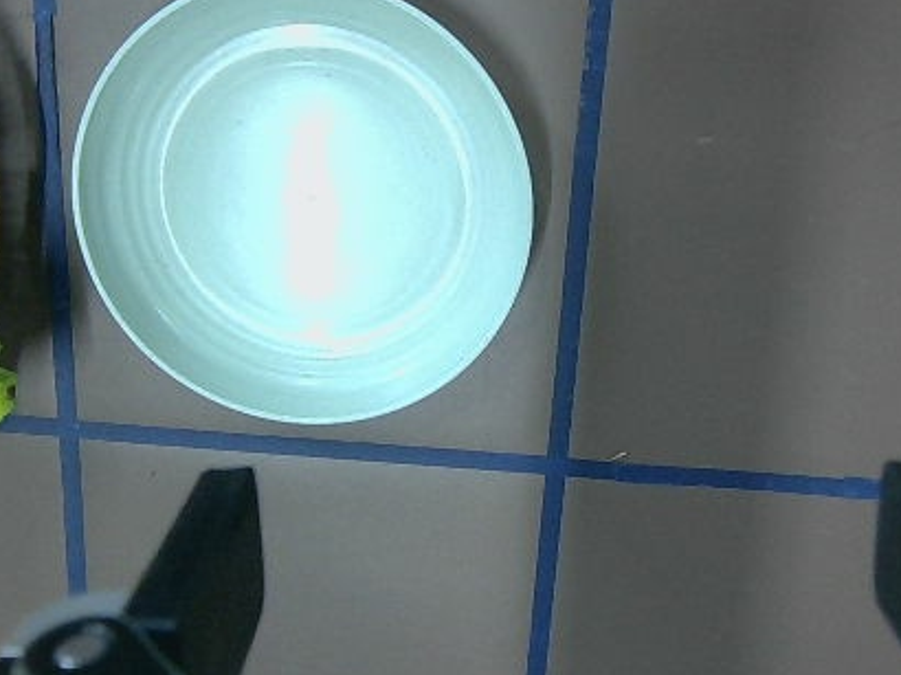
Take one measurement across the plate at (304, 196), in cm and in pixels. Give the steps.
Physical span ≈ 19.5 cm
Edges: (76, 213), (532, 183)
Span in pixels = √((532 − 76)² + (213 − 183)²) = 457 px
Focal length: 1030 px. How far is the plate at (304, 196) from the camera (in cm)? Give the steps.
Distance from the camera = focal length × physical span ÷ span in pixels = 1030 × 19.5 ÷ 457 = 43.9 cm
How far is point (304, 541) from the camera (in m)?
0.511
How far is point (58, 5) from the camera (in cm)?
44.0
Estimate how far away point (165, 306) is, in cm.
45.9
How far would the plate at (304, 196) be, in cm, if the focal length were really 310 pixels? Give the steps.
Distance from the camera = focal length × physical span ÷ span in pixels = 310 × 19.5 ÷ 457 = 13.2 cm
